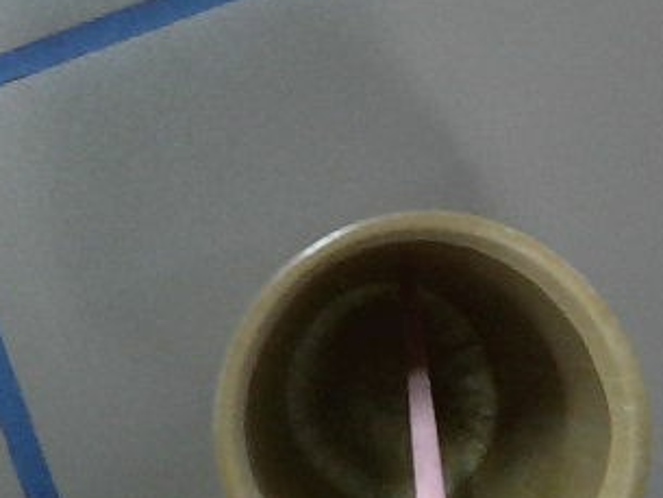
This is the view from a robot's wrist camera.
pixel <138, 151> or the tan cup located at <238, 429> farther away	Pixel <138, 151>.
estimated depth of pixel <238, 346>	20.2 cm.
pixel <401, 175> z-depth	31.9 cm.
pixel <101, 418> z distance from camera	31.1 cm.
